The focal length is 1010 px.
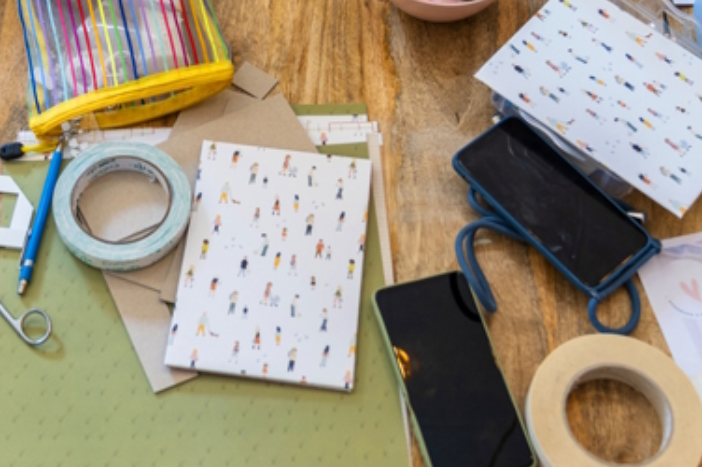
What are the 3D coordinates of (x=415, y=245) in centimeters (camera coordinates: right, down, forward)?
(6, 1, 106)

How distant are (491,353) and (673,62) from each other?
39 cm

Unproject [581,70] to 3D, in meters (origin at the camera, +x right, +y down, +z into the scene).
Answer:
(0.25, -0.18, 1.12)

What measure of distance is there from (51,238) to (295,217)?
0.25m

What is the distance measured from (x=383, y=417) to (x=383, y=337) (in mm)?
78

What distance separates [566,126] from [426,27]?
21cm

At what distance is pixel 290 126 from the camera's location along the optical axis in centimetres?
110

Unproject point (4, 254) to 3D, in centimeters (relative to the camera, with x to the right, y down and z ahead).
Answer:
(-36, 2, 103)

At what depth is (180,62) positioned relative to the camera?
3.59ft

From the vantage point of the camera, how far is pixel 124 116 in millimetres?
1086

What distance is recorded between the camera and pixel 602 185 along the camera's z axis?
3.62ft

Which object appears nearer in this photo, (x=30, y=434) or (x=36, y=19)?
(x=30, y=434)

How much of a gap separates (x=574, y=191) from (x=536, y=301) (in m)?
0.12

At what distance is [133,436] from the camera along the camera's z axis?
95 centimetres

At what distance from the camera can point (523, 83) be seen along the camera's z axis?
1.10 meters

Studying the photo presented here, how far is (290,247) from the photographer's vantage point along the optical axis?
3.42 ft

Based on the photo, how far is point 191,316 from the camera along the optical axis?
39.2 inches

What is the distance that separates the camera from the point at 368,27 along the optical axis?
1.18m

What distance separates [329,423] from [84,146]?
391 mm
